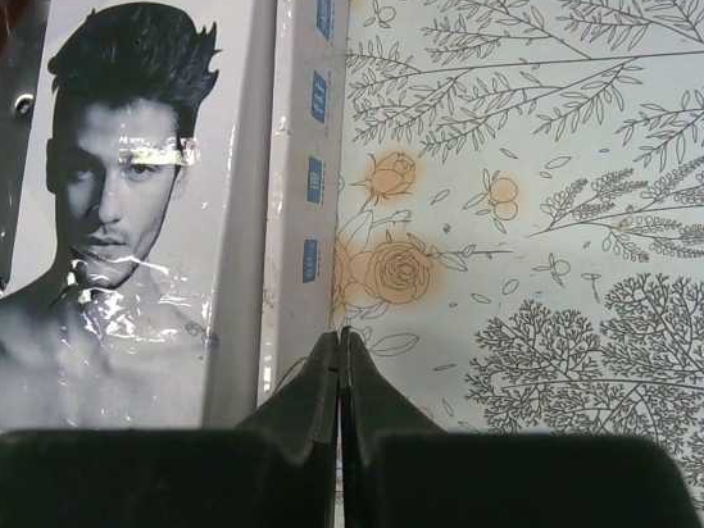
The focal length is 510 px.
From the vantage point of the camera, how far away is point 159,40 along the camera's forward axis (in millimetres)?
149

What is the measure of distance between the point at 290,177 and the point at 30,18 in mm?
100

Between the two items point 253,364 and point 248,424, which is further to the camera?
point 253,364

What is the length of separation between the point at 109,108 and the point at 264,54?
0.162 feet

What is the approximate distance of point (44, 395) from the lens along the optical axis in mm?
145

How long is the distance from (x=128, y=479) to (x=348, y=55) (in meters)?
0.206

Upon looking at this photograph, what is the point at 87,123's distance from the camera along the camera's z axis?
0.498ft

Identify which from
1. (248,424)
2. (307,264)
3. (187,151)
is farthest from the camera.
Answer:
(307,264)

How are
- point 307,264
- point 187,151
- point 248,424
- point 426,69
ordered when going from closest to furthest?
point 248,424 < point 187,151 < point 307,264 < point 426,69

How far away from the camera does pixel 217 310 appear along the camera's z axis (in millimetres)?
137

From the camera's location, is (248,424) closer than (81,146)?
Yes

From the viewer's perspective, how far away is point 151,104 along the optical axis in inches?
5.80

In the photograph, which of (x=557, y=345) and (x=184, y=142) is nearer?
(x=184, y=142)

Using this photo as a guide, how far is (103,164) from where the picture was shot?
0.149 m

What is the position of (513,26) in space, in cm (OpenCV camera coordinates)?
(6.1, -9.0, 19.3)

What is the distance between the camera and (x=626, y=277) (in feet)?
0.611

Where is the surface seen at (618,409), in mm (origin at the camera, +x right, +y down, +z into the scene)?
(101, 55, 189)

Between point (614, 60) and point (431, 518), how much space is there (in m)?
0.200

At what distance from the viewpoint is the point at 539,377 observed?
0.196 m

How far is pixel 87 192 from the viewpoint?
5.86 inches

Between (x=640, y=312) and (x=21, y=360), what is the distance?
21.0 centimetres

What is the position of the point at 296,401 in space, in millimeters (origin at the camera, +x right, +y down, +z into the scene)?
(-10, 25, 90)

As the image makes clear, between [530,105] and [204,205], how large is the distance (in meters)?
0.128
